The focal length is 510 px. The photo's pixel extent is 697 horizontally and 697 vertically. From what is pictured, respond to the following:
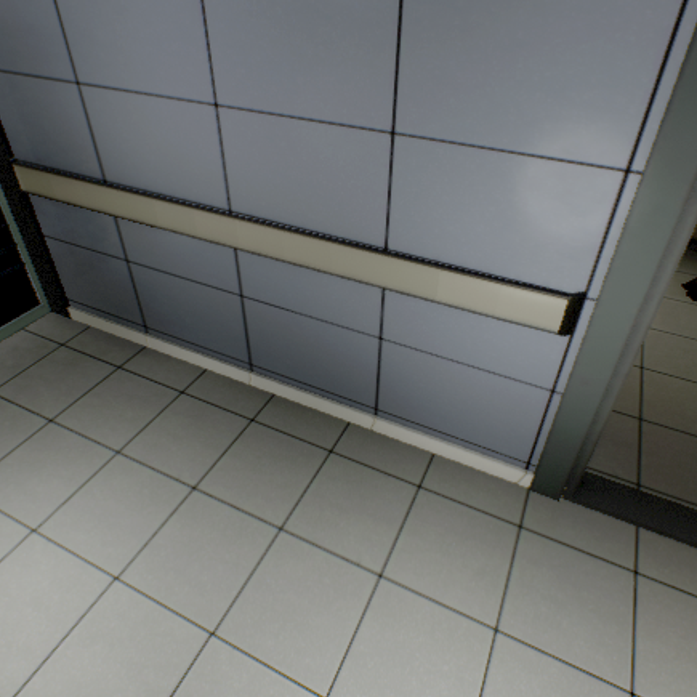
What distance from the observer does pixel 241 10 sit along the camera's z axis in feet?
6.10

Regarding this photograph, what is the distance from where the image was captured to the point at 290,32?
1.83 metres

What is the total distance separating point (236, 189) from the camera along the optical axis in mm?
2363

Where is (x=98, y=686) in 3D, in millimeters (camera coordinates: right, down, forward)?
(-905, 1219, 1947)

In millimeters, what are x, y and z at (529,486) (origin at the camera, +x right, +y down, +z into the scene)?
(905, 679, 2589)

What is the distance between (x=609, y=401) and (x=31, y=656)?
2.47m

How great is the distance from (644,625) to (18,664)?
2.43 m

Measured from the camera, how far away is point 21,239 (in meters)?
3.35

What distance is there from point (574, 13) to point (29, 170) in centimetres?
284

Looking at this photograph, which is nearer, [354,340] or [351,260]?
[351,260]

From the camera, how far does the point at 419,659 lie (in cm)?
202

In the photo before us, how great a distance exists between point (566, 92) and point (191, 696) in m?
2.43

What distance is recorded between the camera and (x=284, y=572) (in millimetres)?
2272

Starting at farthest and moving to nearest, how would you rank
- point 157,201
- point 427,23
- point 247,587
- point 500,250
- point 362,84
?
point 157,201 → point 247,587 → point 500,250 → point 362,84 → point 427,23

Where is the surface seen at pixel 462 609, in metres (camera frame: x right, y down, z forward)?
(0.47, 1.06, 2.16)

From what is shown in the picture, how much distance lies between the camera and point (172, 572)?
7.45 ft

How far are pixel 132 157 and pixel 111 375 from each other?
1.36 meters

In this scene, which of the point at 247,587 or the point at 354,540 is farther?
the point at 354,540

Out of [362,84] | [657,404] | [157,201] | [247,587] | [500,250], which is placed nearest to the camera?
[362,84]

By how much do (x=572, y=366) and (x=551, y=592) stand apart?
0.97 m

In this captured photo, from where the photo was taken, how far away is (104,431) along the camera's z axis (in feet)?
9.41

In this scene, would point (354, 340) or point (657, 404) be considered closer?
point (354, 340)

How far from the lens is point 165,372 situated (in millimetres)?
3241
